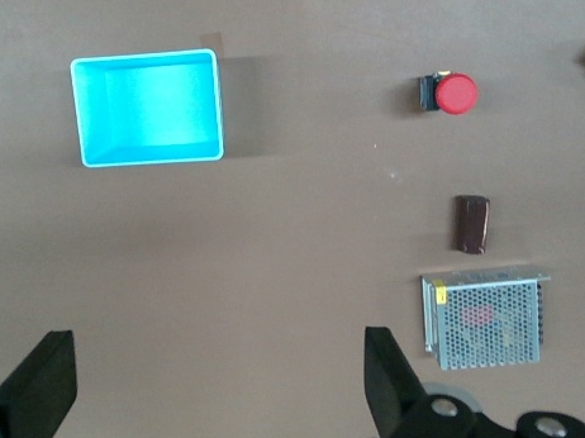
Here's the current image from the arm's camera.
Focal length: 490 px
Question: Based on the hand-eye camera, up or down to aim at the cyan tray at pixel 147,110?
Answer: Up.

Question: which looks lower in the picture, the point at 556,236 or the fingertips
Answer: The fingertips.

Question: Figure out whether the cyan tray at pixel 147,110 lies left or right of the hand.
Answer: Left.

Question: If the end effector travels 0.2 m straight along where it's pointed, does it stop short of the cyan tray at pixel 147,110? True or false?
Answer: True.

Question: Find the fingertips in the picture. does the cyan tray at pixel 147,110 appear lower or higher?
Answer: Higher.

